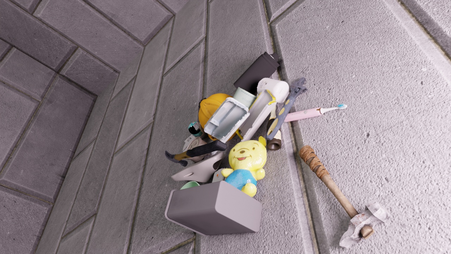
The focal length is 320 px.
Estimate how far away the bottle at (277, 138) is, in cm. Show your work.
Opposite edges: (274, 107), (274, 150)
Actual span across the line of sight ~ 14.2 cm
Span in the image = 150 - 107 = 43 px
Distance = focal length * actual span / span in the image = 320 * 14.2 / 43 = 105.7 cm
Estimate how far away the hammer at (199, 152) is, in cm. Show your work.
Opposite edges: (167, 158), (226, 146)
Actual span across the line of sight ~ 22.1 cm
Span in the image = sqrt((226 - 167)**2 + (158 - 146)**2) = 60 px
Distance = focal length * actual span / span in the image = 320 * 22.1 / 60 = 117.9 cm
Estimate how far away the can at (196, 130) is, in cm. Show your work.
Opposite edges: (192, 122), (201, 138)
Actual span across the line of sight ~ 7.8 cm
Span in the image = sqrt((201 - 192)**2 + (138 - 122)**2) = 18 px
Distance = focal length * actual span / span in the image = 320 * 7.8 / 18 = 138.7 cm
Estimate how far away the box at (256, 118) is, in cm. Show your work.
Opposite edges: (271, 93), (239, 136)
Actual span across the line of sight ~ 18.6 cm
Span in the image = sqrt((271 - 239)**2 + (136 - 93)**2) = 54 px
Distance = focal length * actual span / span in the image = 320 * 18.6 / 54 = 110.2 cm
